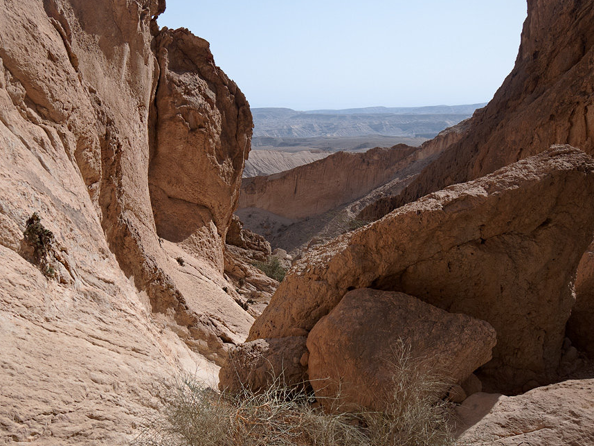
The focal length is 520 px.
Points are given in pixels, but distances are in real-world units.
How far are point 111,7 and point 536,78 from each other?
15540mm

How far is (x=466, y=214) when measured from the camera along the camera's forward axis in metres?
5.34

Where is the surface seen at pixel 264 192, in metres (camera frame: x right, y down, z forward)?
(-2.48, -2.28, 39.43)

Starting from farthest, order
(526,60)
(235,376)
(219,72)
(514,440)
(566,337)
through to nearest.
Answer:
(526,60)
(219,72)
(566,337)
(235,376)
(514,440)

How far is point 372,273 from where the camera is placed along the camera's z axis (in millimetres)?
5442

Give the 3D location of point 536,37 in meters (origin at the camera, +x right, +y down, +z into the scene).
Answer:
(9.89, -7.67, 21.38)

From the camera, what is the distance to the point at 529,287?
5734 millimetres

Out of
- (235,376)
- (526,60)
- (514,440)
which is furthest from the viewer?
(526,60)

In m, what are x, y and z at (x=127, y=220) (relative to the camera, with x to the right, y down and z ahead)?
(-2.47, -0.04, 7.60)

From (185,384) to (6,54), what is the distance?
13.2 feet

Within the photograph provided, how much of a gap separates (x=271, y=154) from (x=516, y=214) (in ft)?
244

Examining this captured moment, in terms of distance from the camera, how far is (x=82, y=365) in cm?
382

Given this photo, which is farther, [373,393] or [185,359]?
[185,359]

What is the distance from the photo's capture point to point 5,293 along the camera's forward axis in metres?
3.77

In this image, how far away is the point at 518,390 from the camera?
5.64 m

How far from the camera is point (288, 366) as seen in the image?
5180 millimetres

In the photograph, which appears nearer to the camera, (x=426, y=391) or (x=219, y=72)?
(x=426, y=391)

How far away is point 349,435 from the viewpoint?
12.0ft

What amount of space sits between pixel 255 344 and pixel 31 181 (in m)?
2.68

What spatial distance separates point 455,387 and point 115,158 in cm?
564

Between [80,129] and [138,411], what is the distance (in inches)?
163

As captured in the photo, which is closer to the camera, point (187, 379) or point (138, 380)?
point (138, 380)

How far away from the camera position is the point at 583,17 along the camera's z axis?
16.3m
